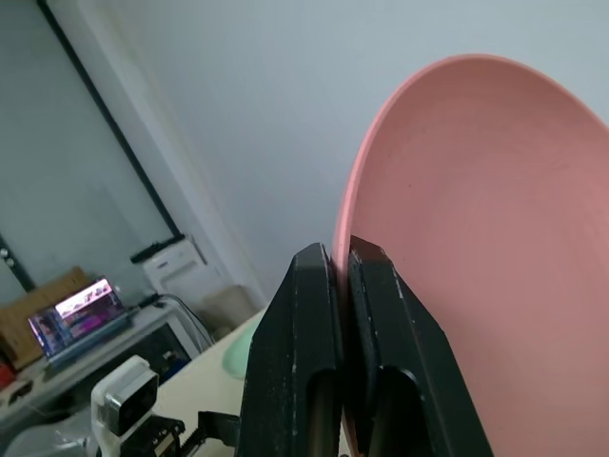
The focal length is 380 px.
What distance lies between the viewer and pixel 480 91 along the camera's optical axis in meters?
0.144

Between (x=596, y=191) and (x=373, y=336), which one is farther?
(x=596, y=191)

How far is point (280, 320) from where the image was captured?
0.067 metres

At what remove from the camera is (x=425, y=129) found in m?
0.130

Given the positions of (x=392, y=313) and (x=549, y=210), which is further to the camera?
(x=549, y=210)

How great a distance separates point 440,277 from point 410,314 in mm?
66

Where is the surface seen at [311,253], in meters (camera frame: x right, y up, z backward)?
(0.003, -0.006, -0.082)

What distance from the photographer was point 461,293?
12.9cm

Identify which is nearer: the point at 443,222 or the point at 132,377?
the point at 443,222

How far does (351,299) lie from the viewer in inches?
2.97

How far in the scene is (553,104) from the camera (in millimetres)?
157

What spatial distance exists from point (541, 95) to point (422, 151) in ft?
0.225

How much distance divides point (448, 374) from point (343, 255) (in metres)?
0.032

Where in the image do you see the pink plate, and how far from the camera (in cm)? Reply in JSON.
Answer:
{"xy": [476, 238], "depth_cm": 13.9}

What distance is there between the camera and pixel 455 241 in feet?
0.440

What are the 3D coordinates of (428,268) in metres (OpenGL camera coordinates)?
(0.044, -0.013, -0.126)

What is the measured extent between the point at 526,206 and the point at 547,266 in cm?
2.6

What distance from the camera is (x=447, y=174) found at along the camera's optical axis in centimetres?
13.9
